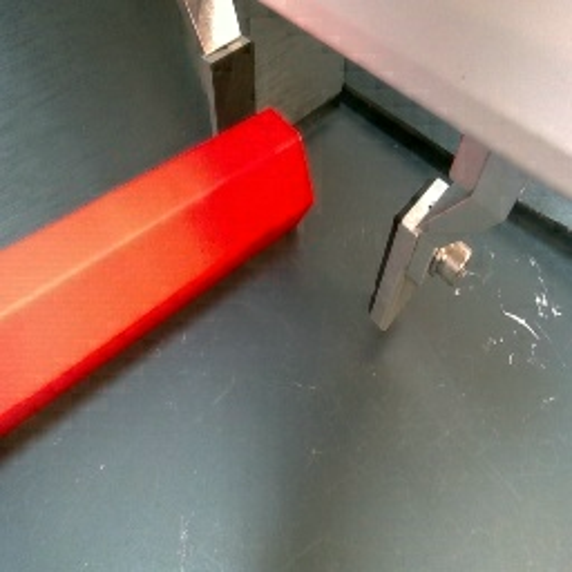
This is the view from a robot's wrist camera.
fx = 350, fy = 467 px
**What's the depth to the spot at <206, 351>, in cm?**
13

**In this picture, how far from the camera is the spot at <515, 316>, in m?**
0.14

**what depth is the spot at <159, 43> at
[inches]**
6

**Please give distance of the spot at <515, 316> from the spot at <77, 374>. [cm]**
17

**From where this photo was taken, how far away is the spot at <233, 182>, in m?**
0.13

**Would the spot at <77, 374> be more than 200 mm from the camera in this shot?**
No

